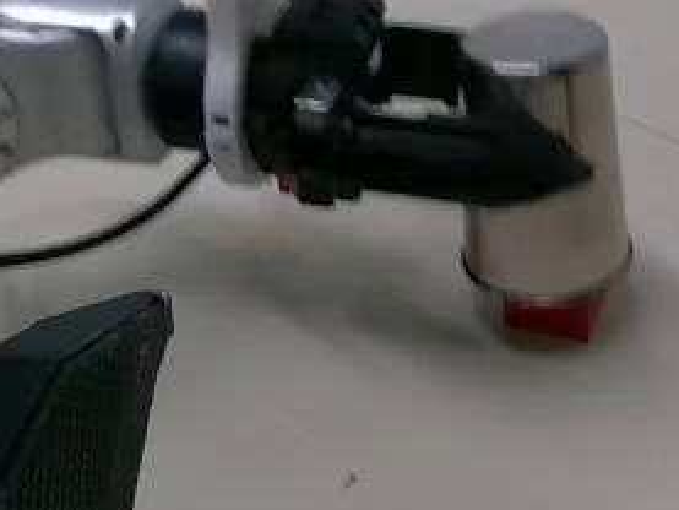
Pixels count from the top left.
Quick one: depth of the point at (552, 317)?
31.9 centimeters
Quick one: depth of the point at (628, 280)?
34.1 centimeters
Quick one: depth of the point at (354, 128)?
27.7 centimeters
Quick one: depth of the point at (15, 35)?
29.6 centimeters
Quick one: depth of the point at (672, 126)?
42.1 centimeters
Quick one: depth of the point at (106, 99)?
31.1 centimeters
